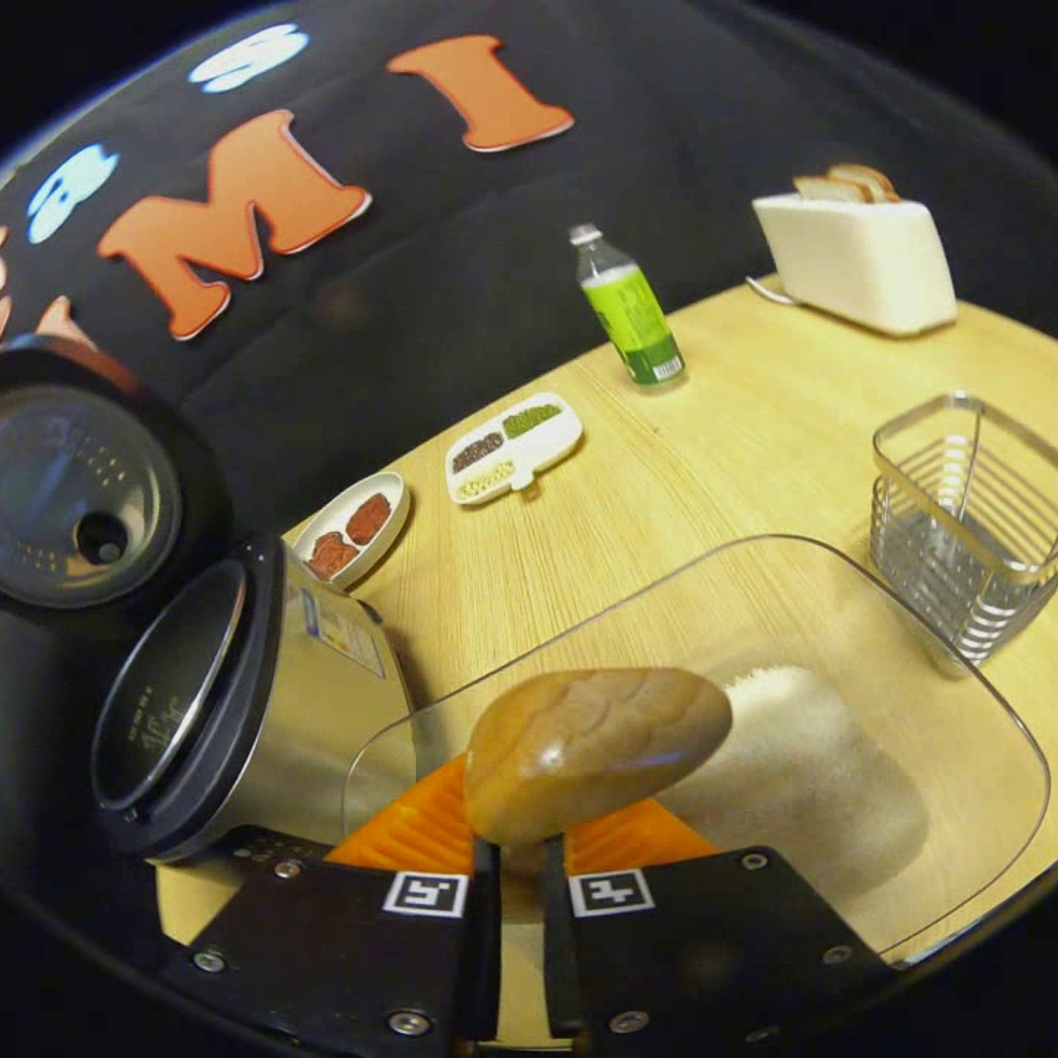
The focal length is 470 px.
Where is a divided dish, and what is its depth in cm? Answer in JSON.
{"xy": [515, 444], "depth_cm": 48.7}
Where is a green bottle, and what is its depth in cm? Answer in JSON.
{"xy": [632, 310], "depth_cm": 36.1}
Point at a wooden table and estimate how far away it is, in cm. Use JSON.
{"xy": [745, 441], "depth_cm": 32.4}
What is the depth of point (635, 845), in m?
0.08
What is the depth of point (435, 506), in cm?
51.4
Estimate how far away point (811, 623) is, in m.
0.21
